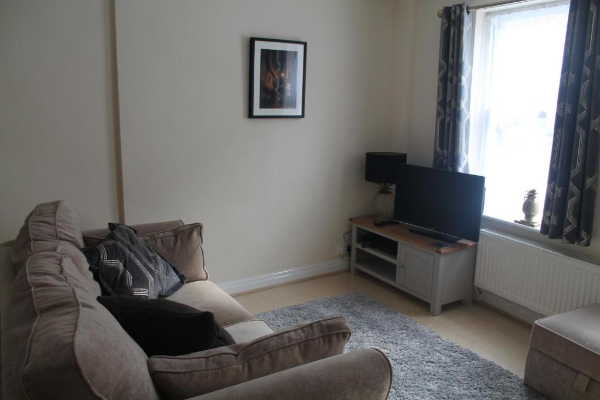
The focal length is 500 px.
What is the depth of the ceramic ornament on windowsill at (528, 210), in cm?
341.6
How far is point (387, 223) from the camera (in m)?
4.22
